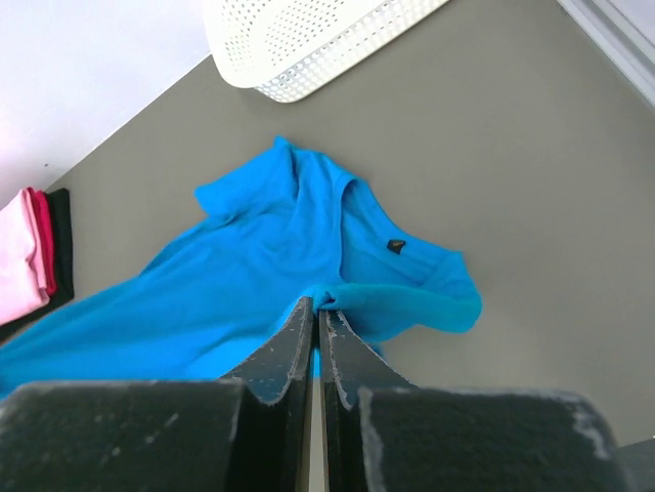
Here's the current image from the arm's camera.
From the camera's viewpoint, the farther of the spot at 83,265 and the spot at 515,384 is the spot at 83,265.
The spot at 322,111 and the spot at 83,265 sit about 50.0 cm from each other.
The camera is separated from the spot at 415,162 by 45.5 cm.
Along the camera's viewing axis, the spot at 229,50 is 55.7 cm out.
The spot at 579,108 is at a depth of 39.0 cm.
The spot at 322,111 sits 53.5 cm from the camera.
The spot at 642,305 is at a depth of 33.0 cm.
